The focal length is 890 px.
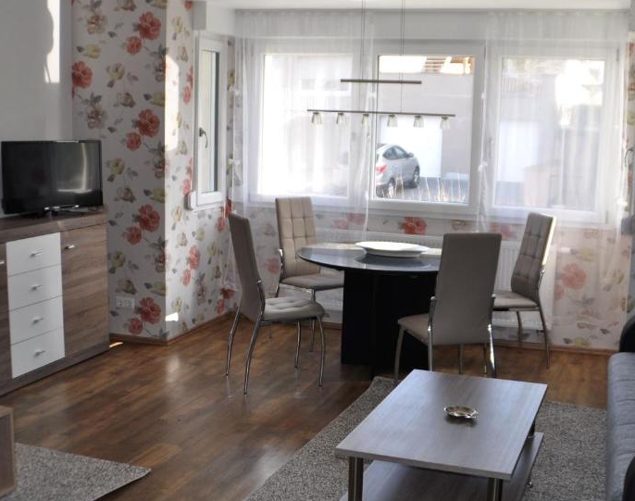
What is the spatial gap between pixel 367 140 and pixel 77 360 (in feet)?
8.78

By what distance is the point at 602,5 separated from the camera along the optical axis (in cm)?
581

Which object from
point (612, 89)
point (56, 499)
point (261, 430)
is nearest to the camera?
point (56, 499)

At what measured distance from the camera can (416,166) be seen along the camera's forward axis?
669cm

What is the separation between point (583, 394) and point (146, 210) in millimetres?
3060

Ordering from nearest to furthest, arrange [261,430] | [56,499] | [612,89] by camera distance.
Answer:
[56,499] → [261,430] → [612,89]

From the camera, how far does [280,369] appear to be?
5587 millimetres

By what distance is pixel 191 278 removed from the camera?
21.2 feet

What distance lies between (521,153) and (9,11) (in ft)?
11.6

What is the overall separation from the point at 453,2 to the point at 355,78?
1010mm

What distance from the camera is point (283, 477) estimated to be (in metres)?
3.82

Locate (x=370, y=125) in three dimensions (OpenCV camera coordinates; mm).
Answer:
(397, -934, 6634)

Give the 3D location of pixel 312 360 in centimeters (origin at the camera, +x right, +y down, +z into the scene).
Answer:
(-3, 72, 581)

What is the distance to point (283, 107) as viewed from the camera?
6830 mm

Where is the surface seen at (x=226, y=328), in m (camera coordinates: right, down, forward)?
(-0.69, 0.58, 6.64)

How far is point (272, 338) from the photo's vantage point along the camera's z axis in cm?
639

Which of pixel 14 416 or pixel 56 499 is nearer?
pixel 56 499

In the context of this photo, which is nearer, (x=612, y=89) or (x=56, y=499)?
(x=56, y=499)

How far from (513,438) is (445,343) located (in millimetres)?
1714

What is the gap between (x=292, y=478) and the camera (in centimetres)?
382

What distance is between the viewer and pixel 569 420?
4729 mm

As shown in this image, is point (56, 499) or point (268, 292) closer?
point (56, 499)

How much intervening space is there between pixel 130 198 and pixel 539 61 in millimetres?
2983
